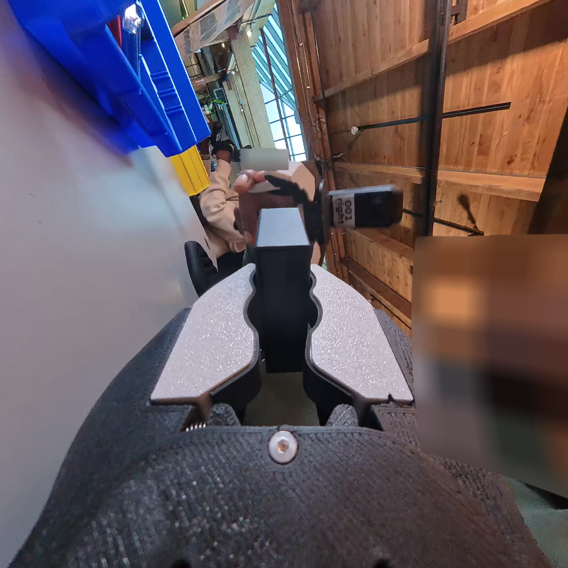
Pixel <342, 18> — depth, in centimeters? 349.7 centimeters.
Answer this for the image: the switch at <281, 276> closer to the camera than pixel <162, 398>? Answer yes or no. no
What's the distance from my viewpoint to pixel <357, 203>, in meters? Depth: 0.279 meters.
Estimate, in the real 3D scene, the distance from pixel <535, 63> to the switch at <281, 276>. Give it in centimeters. About 307.5 centimeters, straight-line.
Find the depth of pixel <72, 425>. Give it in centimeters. 8.9 centimeters from the camera.
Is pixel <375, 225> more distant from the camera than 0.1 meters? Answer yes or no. yes
